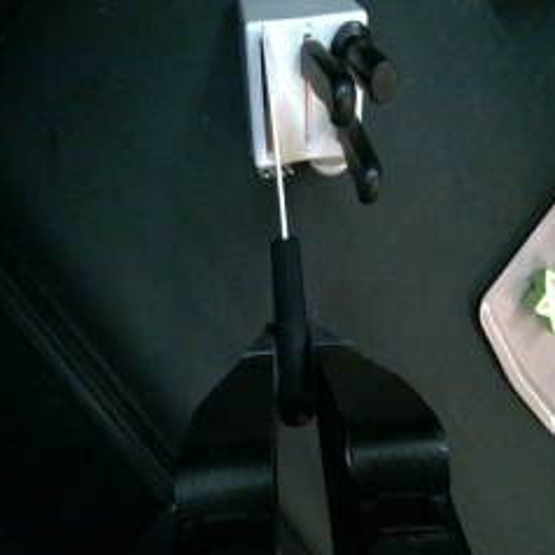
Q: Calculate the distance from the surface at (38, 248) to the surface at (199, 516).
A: 342 millimeters
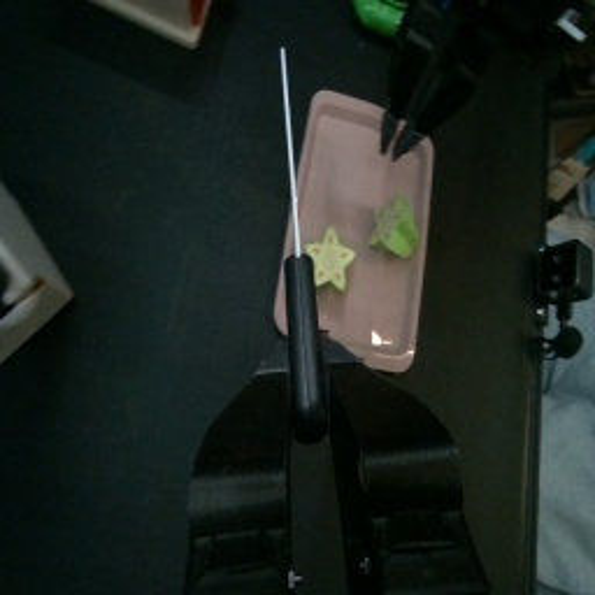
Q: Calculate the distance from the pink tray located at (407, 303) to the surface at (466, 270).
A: 78 millimeters
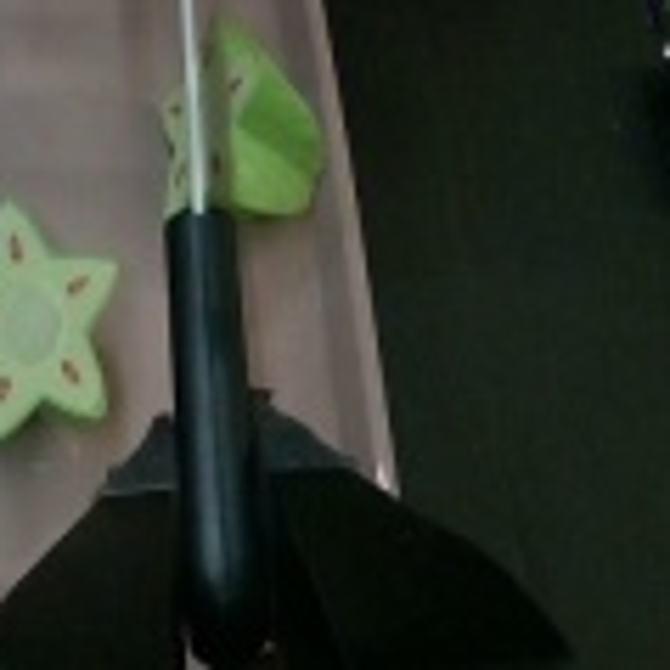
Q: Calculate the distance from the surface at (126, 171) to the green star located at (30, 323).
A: 65 millimeters
